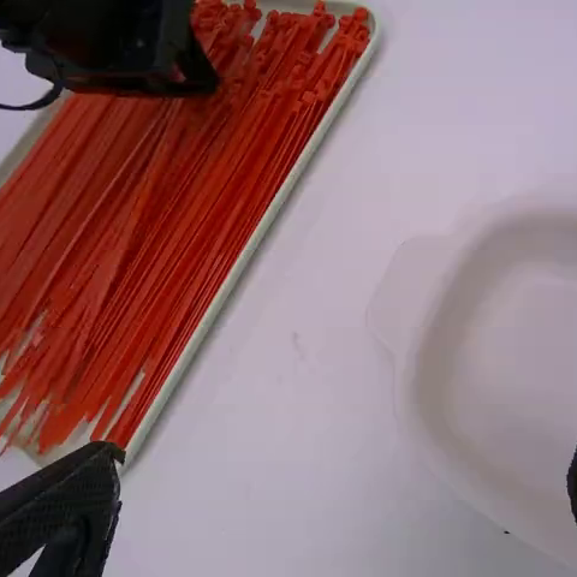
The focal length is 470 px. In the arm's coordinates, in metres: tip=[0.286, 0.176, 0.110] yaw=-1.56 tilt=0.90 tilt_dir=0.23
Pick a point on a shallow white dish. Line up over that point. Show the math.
Shallow white dish: at (543, 325)
Going straight down, the gripper lands at: (431, 488)
Gap right in the picture: about 0.063 m
Gap up in the picture: about 0.074 m
Picture right, in the arm's axes = (cos(yaw), sin(yaw)) = (cos(-1.56), sin(-1.56)) = (0.011, -1.000)
Picture up, in the arm's axes = (-sin(yaw), cos(yaw)) = (1.000, 0.011)
Move = gap right * picture right + gap up * picture up = 0.063 * (0.011, -1.000) + 0.074 * (1.000, 0.011) = (0.075, -0.062) m
Goal = tip + move = (0.286, 0.176) + (0.075, -0.062) = (0.361, 0.114) m
Distance to move = sqrt(0.075^2 + (-0.062)^2) = 0.097 m
Lined up already (within 0.02 m)? 0.097 >= 0.02, so no
